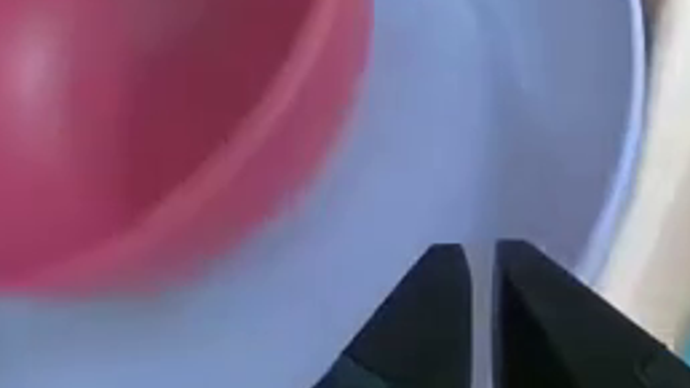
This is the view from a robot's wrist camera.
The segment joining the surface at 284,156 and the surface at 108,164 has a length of 0.098 m.
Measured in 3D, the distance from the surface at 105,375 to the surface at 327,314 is 0.069 m.
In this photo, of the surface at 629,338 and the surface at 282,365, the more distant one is the surface at 282,365.
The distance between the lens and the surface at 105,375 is 0.254 m.
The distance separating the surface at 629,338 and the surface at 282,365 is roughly 0.168 m.
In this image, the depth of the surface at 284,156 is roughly 0.185 m.
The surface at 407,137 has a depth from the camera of 0.245 m.
